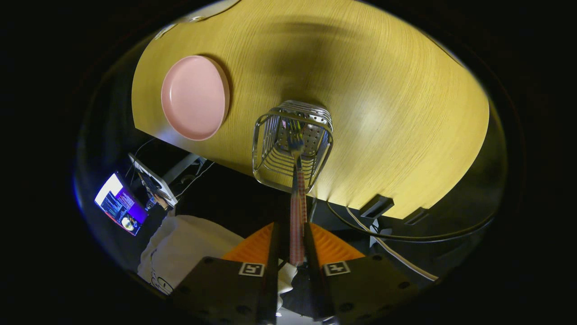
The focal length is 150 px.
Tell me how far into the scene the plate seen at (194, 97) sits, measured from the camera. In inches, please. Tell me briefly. That's 8.6 in.
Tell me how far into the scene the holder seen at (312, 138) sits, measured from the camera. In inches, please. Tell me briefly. That's 8.8 in.
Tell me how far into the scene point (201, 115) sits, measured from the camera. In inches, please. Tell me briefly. That's 9.7 in.
